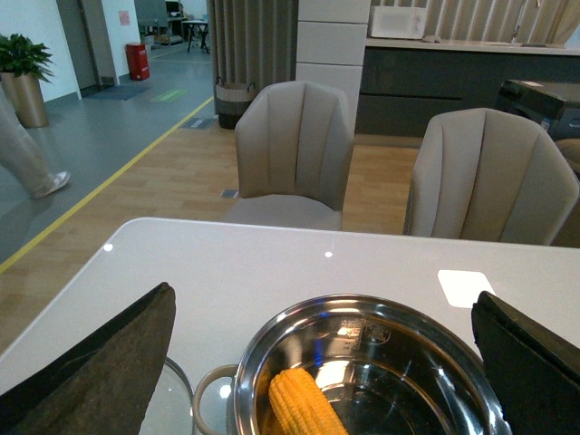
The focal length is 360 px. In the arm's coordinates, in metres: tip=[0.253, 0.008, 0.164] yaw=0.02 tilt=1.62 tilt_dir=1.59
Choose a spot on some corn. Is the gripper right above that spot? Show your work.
Corn: at (303, 410)
Spot straight below the gripper: below the picture
Error right in the picture: about 0.012 m
Error up in the picture: about 0.142 m
Picture right, in the arm's axes = (cos(yaw), sin(yaw)) = (cos(0.02), sin(0.02)) = (1.000, 0.020)
Picture up, in the arm's axes = (-sin(yaw), cos(yaw)) = (-0.020, 1.000)
Move = error right * picture right + error up * picture up = 0.012 * (1.000, 0.020) + 0.142 * (-0.020, 1.000) = (0.009, 0.142) m
Goal = tip + move = (0.253, 0.008) + (0.009, 0.142) = (0.262, 0.150) m
Distance to move = sqrt(0.009^2 + 0.142^2) = 0.142 m
Lined up (within 0.02 m)? 0.142 >= 0.02, so no
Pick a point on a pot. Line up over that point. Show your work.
Pot: at (395, 373)
Spot straight below the gripper: below the picture
Error right in the picture: about 0.122 m
Error up in the picture: about 0.208 m
Picture right, in the arm's axes = (cos(yaw), sin(yaw)) = (cos(0.02), sin(0.02)) = (1.000, 0.020)
Picture up, in the arm's axes = (-sin(yaw), cos(yaw)) = (-0.020, 1.000)
Move = error right * picture right + error up * picture up = 0.122 * (1.000, 0.020) + 0.208 * (-0.020, 1.000) = (0.118, 0.210) m
Goal = tip + move = (0.253, 0.008) + (0.118, 0.210) = (0.371, 0.218) m
Distance to move = sqrt(0.118^2 + 0.210^2) = 0.241 m
Lined up before moving (within 0.02 m)? 0.241 >= 0.02, so no
